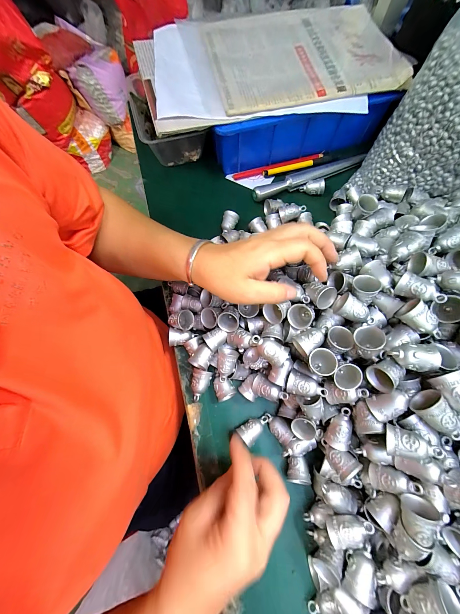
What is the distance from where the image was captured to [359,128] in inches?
14.26

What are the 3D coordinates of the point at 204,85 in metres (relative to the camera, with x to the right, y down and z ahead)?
(-0.036, -0.316, 0.336)

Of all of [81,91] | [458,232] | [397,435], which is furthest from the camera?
[81,91]

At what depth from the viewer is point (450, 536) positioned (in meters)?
0.184

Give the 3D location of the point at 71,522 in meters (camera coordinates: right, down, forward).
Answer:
(-0.099, 0.134, 0.151)

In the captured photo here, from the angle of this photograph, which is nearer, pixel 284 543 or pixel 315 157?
pixel 284 543

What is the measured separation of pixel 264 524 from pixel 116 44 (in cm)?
242.5

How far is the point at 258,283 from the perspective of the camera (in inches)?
8.73

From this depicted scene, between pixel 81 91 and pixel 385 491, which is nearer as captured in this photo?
pixel 385 491

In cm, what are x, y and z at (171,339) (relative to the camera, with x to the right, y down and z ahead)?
(-7.2, 4.1, 29.7)

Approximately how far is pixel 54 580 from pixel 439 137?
511mm

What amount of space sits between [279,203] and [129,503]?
1.284ft

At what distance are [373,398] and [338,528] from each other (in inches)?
4.75

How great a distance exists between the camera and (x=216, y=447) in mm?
275

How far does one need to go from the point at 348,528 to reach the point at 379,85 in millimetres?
520

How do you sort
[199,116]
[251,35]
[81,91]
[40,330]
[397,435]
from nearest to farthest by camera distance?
1. [40,330]
2. [397,435]
3. [199,116]
4. [251,35]
5. [81,91]

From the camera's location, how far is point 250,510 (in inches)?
7.08

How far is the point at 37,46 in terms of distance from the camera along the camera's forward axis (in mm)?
1046

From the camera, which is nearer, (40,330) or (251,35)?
(40,330)

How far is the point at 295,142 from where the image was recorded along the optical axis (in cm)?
36.7

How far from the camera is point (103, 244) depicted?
26.5 cm

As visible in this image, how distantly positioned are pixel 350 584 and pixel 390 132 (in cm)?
50.0

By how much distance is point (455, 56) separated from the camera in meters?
0.255
